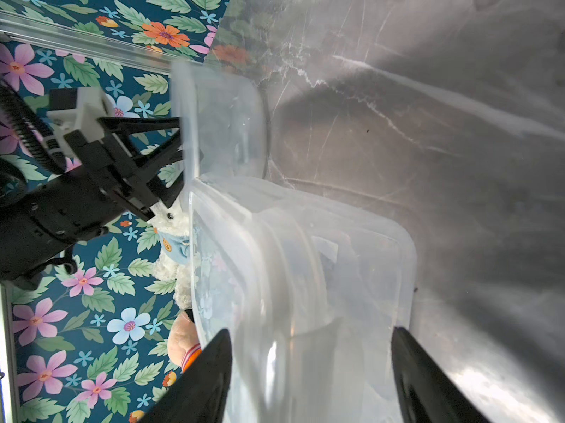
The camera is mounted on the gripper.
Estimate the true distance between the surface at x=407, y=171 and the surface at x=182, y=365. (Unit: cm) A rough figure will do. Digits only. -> 58
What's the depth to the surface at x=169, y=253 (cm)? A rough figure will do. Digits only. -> 57
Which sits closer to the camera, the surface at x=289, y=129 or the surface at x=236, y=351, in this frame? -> surface at x=236, y=351
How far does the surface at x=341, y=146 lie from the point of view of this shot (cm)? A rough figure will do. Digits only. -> 15
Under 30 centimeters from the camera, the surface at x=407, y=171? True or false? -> True
